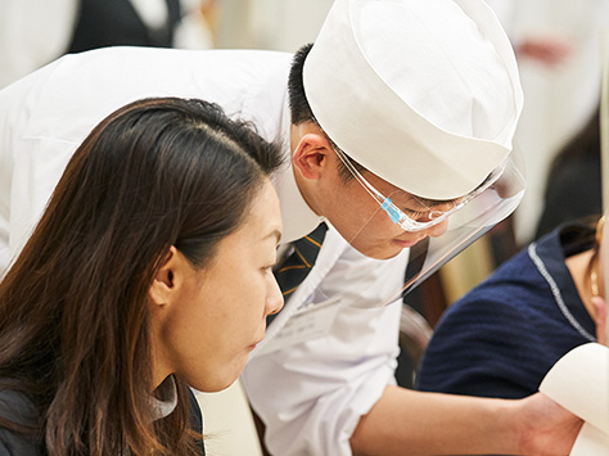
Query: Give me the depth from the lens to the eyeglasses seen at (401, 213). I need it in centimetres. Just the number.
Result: 166
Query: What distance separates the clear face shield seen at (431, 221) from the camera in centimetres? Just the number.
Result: 168
